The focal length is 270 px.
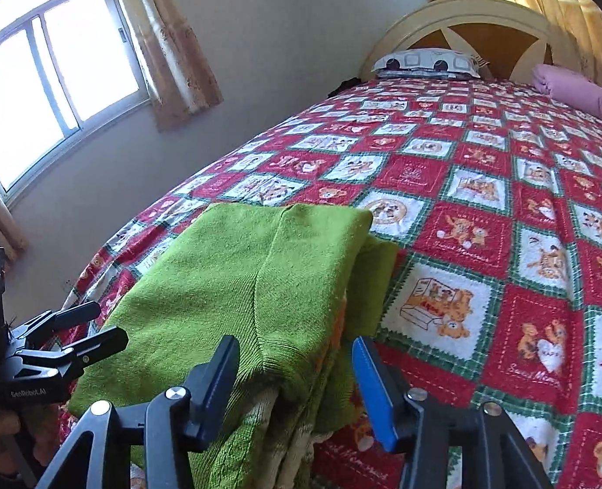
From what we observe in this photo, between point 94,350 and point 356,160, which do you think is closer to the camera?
point 94,350

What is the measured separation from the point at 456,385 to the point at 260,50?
200.6 cm

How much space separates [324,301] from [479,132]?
49.7 cm

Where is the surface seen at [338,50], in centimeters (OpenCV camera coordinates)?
(28.2, -144.2, 158.5)

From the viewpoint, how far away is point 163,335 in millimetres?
173

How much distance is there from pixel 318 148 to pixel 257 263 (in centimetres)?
37.3

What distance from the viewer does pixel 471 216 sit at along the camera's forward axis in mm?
248

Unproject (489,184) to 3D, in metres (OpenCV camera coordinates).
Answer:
(0.243, -0.084, 0.281)

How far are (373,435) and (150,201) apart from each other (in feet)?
4.878

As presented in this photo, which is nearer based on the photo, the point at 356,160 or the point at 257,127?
the point at 356,160

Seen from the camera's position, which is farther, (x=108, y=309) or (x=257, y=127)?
(x=257, y=127)

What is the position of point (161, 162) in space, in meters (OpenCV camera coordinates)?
(-0.748, -0.463, 1.275)

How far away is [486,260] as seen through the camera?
199 millimetres

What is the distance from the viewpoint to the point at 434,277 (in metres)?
0.204

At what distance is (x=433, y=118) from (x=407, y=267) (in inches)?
18.85

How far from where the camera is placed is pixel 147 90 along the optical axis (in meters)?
1.085

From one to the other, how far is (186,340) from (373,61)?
1.964 meters

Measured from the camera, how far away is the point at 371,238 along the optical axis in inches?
9.59

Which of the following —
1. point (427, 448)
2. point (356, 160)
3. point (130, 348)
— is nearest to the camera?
point (427, 448)

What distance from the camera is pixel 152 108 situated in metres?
1.164

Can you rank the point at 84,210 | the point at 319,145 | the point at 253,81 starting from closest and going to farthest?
the point at 319,145 → the point at 84,210 → the point at 253,81

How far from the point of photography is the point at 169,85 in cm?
110.5

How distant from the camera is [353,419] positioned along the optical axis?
0.132 metres
